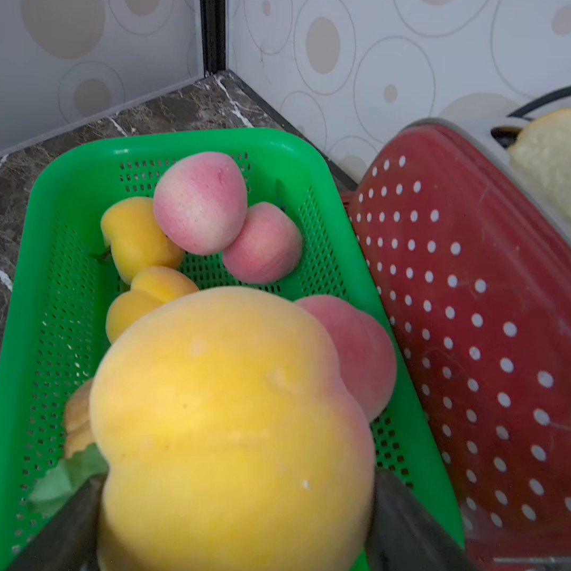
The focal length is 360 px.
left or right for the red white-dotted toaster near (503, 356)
right
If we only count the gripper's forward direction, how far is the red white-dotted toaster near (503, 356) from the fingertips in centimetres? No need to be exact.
approximately 8 cm
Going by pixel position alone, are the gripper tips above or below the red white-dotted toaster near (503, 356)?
below
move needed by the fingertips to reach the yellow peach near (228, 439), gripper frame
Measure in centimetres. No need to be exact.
left by 0 cm, up by 3 cm and back by 1 cm
